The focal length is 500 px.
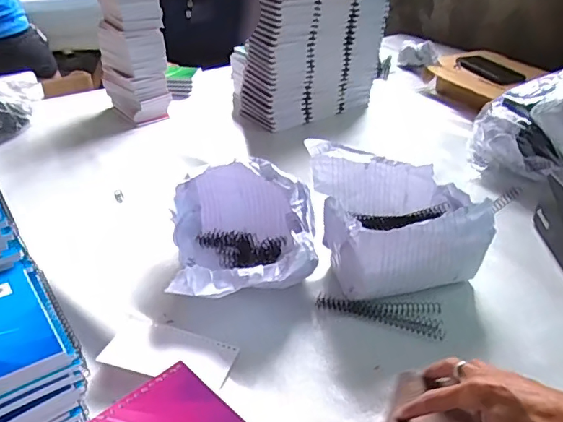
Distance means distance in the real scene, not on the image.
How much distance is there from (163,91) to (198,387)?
0.843 m

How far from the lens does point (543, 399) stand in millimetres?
352

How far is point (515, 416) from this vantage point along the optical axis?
0.356 metres

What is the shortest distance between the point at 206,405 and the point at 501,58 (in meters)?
1.248

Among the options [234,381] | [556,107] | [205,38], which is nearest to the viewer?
[234,381]

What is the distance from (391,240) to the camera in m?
0.561

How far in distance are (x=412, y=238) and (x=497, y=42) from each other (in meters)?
1.419

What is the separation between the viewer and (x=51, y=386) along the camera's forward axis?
0.411 metres

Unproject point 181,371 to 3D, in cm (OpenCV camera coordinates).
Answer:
(-7.7, 12.3, 38.5)

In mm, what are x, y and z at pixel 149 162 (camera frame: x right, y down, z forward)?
(-251, -93, 950)

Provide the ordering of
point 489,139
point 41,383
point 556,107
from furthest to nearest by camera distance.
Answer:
point 489,139 > point 556,107 > point 41,383

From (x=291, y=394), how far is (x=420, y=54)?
1207mm

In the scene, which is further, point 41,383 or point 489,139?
point 489,139

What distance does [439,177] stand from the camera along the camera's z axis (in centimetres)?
97.4

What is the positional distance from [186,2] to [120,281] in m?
1.157

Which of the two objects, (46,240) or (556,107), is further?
(556,107)

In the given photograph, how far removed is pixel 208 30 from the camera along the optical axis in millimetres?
1646

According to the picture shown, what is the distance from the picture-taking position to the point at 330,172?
0.702 meters

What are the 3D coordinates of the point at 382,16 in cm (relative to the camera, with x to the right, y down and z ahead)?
(22.3, -43.2, 110.8)

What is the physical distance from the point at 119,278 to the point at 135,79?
0.498 meters

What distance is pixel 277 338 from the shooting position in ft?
1.882

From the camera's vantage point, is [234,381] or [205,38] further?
[205,38]

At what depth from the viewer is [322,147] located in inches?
26.80
